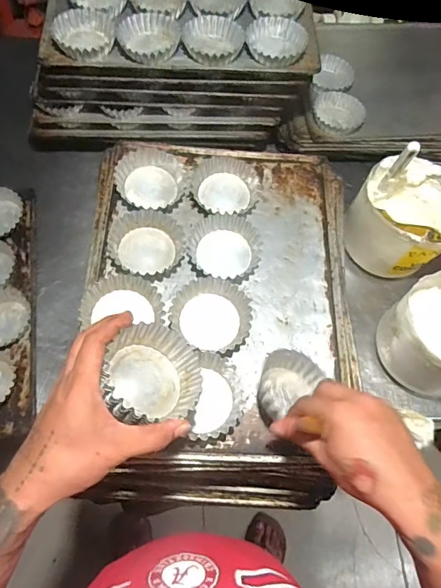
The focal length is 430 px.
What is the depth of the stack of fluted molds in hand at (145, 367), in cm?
41.9
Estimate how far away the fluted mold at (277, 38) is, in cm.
70.6
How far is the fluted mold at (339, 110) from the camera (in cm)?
83.5
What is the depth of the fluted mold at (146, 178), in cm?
62.7
